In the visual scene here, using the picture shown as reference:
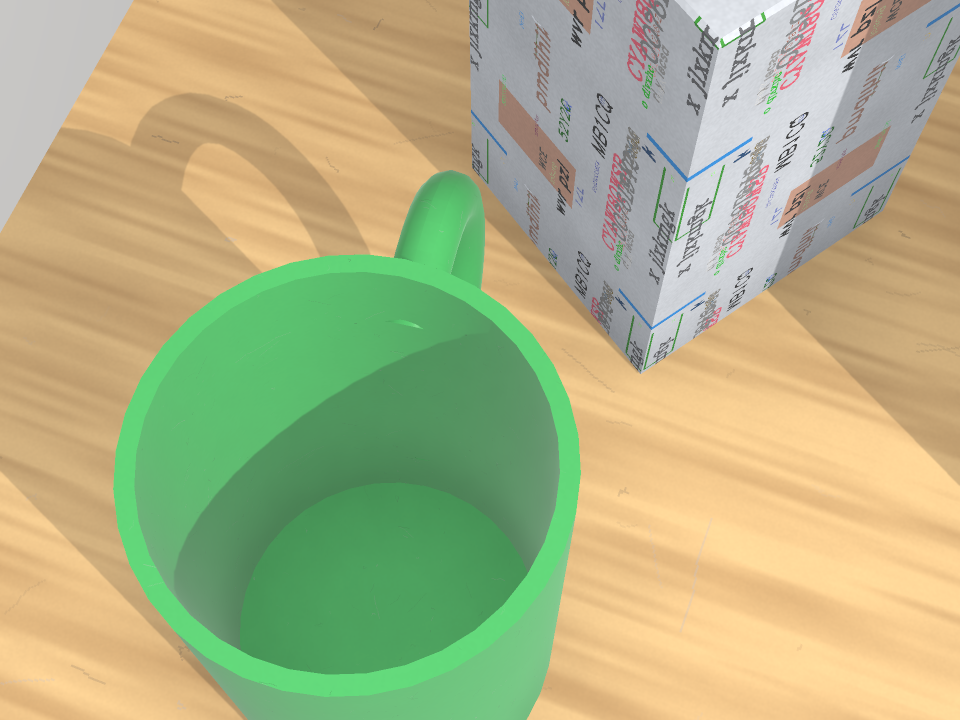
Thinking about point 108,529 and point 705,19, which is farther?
point 108,529

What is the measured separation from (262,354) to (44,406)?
0.106 metres

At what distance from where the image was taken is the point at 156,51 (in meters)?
0.368

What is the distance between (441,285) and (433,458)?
80 millimetres

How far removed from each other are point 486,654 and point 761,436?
13.6 centimetres

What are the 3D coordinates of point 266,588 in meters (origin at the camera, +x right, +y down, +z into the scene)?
(-0.044, 0.047, 0.311)

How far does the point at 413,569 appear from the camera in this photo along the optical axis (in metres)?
0.313

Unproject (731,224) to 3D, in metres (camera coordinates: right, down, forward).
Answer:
(0.048, -0.026, 0.289)

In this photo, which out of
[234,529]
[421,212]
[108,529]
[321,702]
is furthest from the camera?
[108,529]

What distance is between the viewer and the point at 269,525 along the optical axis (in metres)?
0.307

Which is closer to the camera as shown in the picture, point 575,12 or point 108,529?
point 575,12

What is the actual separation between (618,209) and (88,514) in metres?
0.130

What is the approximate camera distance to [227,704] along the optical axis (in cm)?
30.6

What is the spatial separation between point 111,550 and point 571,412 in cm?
13.9

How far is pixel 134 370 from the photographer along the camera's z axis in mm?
335

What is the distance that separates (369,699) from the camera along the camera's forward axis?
206 mm

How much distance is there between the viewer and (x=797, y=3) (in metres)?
0.225

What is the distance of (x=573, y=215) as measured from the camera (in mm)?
313

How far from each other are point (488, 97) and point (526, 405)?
101 mm

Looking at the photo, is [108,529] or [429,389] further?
[108,529]

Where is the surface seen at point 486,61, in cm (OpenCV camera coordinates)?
(0.1, -6.1, 30.6)

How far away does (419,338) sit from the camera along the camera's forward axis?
9.75 inches

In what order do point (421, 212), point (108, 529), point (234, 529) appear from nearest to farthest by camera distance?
1. point (421, 212)
2. point (234, 529)
3. point (108, 529)
